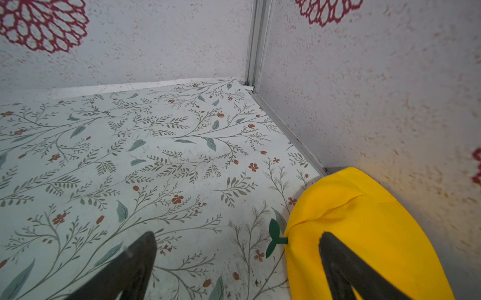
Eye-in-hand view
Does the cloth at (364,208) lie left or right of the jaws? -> right
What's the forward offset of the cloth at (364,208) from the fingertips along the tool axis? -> 3.4 in
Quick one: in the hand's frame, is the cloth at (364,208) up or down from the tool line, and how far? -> down by 2.5 in
